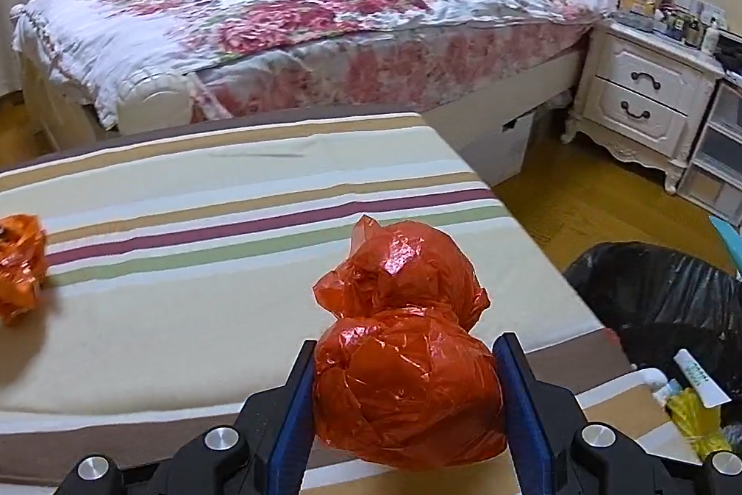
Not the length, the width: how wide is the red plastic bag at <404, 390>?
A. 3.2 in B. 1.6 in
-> B.
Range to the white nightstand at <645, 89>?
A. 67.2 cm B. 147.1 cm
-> B.
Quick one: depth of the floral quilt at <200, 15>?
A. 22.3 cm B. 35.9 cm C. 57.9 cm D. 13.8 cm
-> C.
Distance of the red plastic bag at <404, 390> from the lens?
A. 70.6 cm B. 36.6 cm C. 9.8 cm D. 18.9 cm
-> C.
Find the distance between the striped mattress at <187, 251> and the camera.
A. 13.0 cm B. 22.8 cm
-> B.
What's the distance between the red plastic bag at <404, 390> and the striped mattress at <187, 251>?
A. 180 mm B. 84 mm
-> A.
